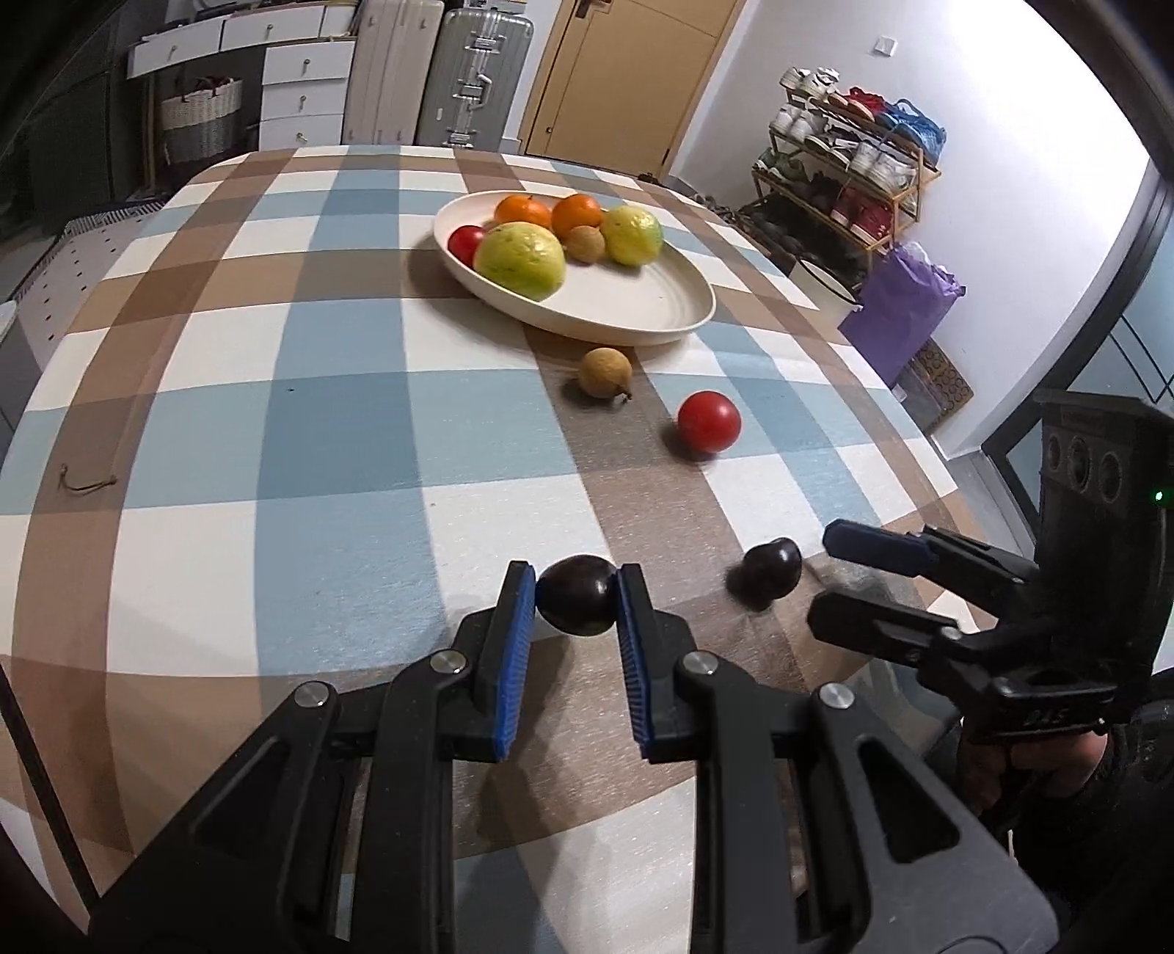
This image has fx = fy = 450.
[request] Is the shoe rack at (841,120) most distant from the left or right edge of the photo?
a: left
b: right
[reply] a
[request] If your eyes travel down the frame, which of the red fruit at (706,419) or the big yellow-green fruit at (519,256) is the final one they meet?
a: the red fruit
b: the big yellow-green fruit
[reply] a
[request] If you cut out the big yellow-green fruit at (519,256) and the red fruit at (706,419) and pasted them in a row reversing their left-to-right order, which would be leftmost, the big yellow-green fruit at (519,256) or the red fruit at (706,419)?
a: the red fruit
b: the big yellow-green fruit
[reply] a
